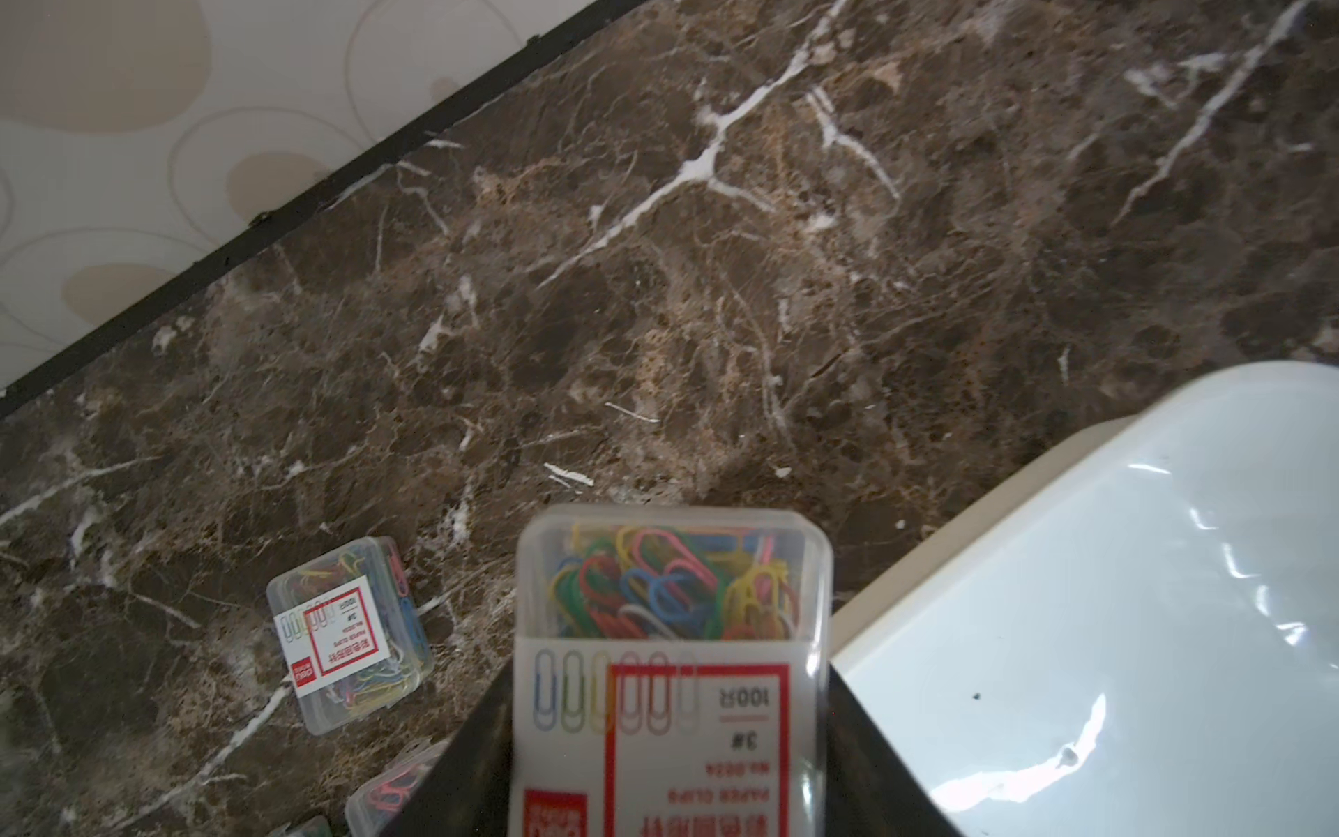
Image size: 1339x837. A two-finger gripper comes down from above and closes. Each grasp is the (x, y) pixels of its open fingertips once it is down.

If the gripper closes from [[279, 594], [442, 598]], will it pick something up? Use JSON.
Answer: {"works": true}

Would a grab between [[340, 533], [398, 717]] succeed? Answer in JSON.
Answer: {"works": true}

